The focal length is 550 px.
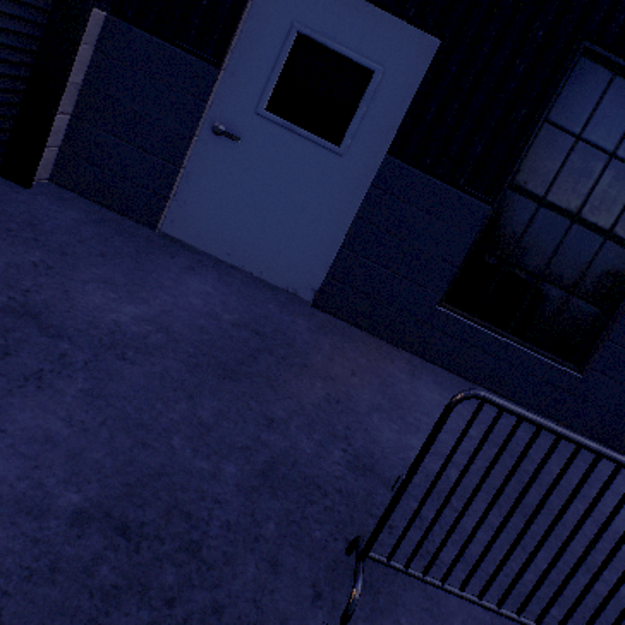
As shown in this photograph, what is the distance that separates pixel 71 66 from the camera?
4214mm

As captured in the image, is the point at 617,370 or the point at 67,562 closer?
the point at 67,562

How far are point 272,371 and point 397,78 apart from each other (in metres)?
2.57

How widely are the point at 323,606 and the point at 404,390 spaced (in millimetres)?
2183

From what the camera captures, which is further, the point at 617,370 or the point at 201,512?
the point at 617,370

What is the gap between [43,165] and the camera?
4742 millimetres

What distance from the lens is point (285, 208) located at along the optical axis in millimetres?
4797

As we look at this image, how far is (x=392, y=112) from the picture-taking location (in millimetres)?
4398

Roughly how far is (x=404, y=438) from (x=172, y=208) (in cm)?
285

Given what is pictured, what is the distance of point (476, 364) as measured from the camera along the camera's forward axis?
194 inches

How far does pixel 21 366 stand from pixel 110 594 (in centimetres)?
123

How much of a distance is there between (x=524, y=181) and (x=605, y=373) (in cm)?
190

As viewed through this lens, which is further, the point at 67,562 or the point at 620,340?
the point at 620,340

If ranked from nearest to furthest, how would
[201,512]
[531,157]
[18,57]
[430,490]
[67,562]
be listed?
[67,562] → [430,490] → [201,512] → [18,57] → [531,157]

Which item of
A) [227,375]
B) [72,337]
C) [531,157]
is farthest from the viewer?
[531,157]

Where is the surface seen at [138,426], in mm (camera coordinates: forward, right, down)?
(2692, -778, 503)

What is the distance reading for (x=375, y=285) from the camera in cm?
482

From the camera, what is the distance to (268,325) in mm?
4245

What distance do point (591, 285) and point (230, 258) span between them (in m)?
3.25

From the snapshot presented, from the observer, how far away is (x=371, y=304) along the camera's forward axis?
192 inches

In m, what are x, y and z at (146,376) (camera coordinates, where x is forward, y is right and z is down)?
(3.05, -0.85, 0.32)

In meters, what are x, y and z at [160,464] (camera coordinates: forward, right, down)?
(2.54, -0.64, 0.64)

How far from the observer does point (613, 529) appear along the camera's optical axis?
12.1ft
